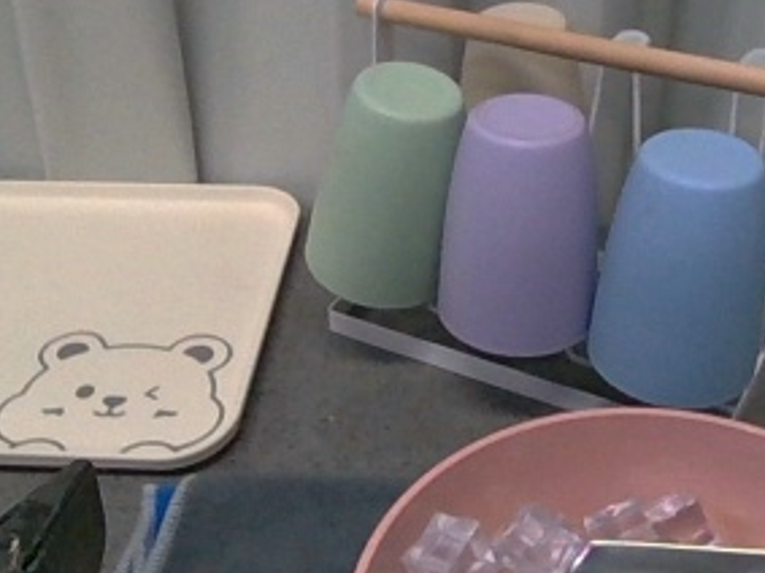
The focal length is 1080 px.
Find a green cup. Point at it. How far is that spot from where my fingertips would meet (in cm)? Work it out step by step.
Where the fingertips would meet: pixel (518, 490), depth ~ 10.0 cm
Green cup: pixel (374, 228), depth ~ 52.0 cm
Ahead = object depth - fingertip depth = 52.0 - 10.0 = 42.0 cm
Right of the fingertips ~ -3.6 cm
Down from the fingertips ~ -3.2 cm
Straight-line distance = sqrt(ahead**2 + right**2 + down**2) = sqrt(42.0**2 + (-3.6)**2 + (-3.2)**2) = 42.3 cm
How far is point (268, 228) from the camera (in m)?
0.712
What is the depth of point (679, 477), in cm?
40.4
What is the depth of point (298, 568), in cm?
44.9
